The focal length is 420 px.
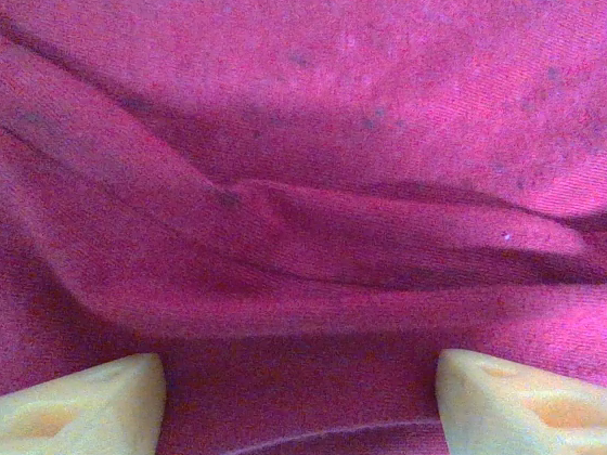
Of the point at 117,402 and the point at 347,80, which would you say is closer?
the point at 117,402

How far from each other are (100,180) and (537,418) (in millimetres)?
94

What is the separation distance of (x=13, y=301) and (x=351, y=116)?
0.088 meters

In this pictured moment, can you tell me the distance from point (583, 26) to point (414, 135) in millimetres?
51

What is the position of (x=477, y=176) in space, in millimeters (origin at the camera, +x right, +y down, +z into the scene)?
(42, -13, 103)

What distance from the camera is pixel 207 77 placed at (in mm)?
95

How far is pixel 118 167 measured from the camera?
9.1 centimetres

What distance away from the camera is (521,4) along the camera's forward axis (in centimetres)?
10.3

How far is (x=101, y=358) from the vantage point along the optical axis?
0.315ft

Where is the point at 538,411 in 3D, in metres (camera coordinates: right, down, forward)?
(0.040, 0.031, 0.073)

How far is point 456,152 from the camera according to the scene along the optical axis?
102 millimetres

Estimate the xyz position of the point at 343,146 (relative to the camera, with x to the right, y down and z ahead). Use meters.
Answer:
(0.009, -0.019, 0.100)

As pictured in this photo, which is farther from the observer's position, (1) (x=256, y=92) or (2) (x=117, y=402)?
(1) (x=256, y=92)

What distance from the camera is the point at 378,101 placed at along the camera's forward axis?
0.098m

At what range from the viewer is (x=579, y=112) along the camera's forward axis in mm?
105

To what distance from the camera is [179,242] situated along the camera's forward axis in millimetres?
97

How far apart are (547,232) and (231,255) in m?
0.076

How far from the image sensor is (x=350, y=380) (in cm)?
9.9

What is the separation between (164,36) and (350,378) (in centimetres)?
9.0

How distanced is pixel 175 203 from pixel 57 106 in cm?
3.2
